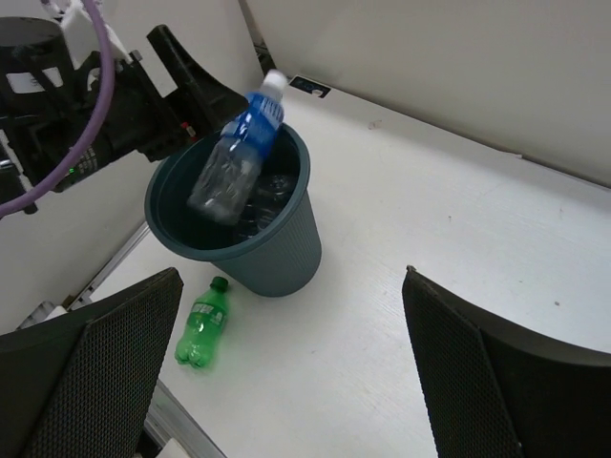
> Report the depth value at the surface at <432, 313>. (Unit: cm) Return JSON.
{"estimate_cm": 11.4}
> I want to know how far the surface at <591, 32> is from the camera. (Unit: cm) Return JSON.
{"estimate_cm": 46.2}
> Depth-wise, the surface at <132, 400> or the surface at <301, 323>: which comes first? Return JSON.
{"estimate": "surface at <132, 400>"}
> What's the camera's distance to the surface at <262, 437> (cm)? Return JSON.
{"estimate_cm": 56.6}
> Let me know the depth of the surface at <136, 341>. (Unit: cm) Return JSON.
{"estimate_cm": 11.2}
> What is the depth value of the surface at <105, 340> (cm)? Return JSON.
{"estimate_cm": 9.5}
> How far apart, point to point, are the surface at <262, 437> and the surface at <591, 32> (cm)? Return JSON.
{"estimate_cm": 71.1}
